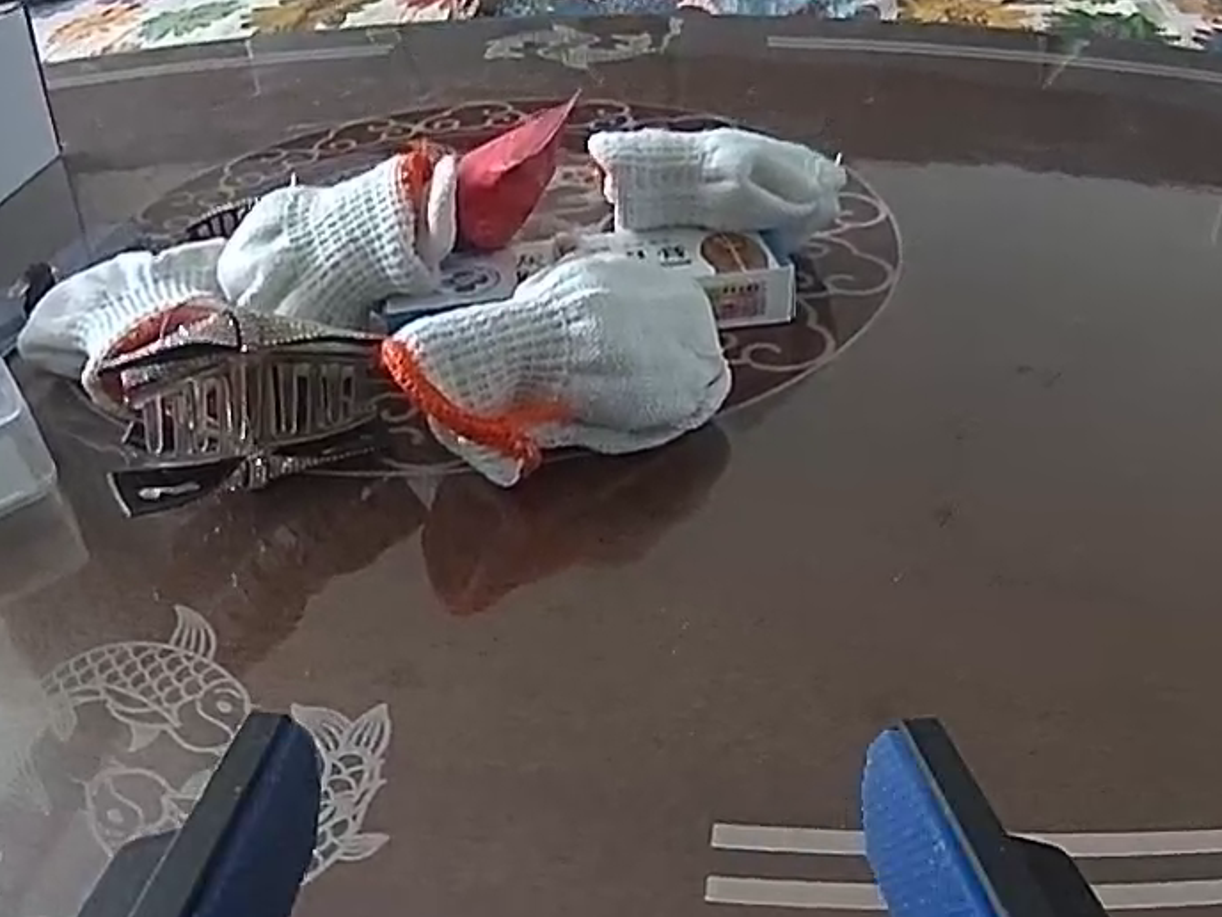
[request] narrower than 9 centimetres, the white knit glove at x=606, y=347? (Y/N)
[reply] Y
[request] As seen in the photo, which lies farther from the camera: the red packet at x=496, y=185 or the white knit glove at x=606, y=347?
[reply] The red packet
